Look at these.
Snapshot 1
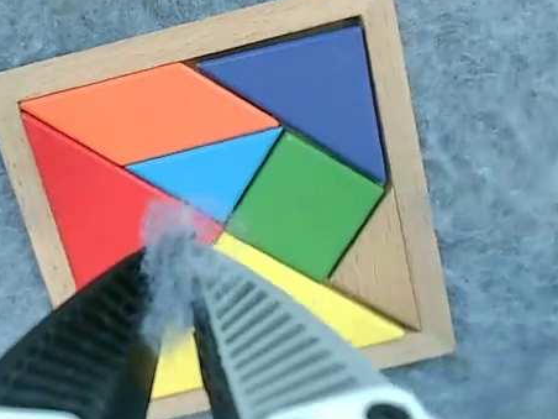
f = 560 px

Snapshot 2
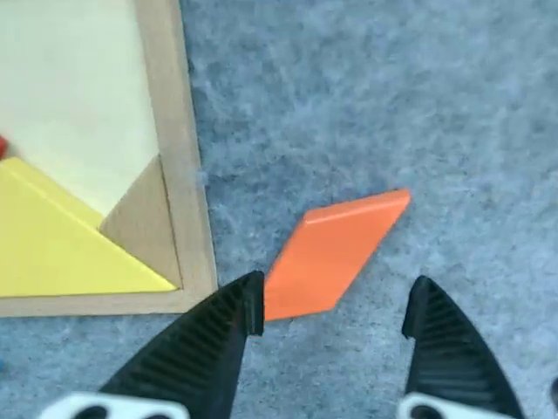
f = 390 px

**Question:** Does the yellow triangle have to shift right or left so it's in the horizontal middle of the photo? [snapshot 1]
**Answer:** left

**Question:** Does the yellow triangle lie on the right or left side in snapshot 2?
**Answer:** left

